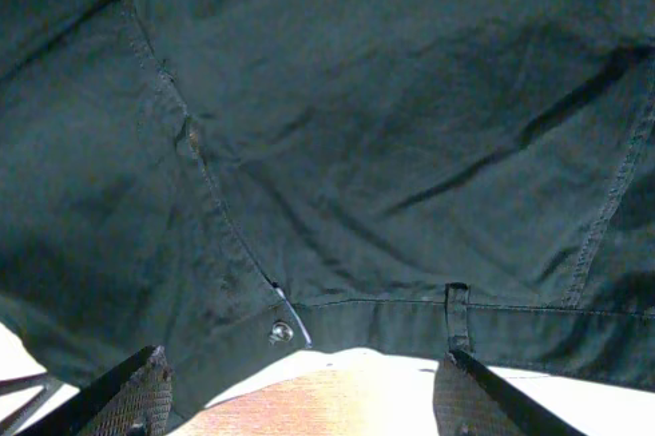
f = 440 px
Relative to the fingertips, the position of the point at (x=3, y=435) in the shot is lower.
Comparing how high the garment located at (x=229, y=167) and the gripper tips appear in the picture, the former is higher.
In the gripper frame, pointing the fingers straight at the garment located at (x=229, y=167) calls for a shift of 5.1 centimeters left and 2.5 centimeters down.
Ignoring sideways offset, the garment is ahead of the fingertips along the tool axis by 21.2 centimeters.
